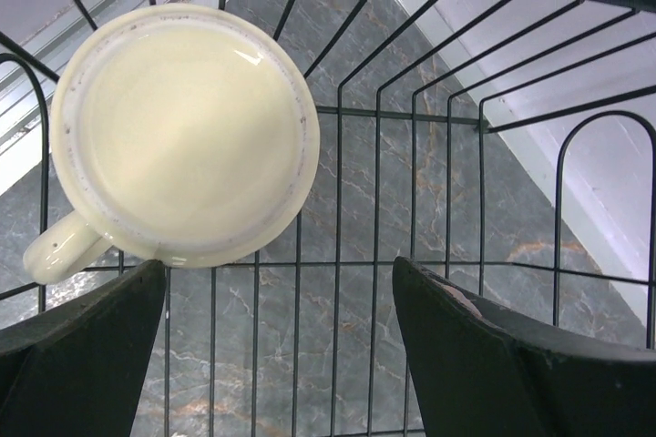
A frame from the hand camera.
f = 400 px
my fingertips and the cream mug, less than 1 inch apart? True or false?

false

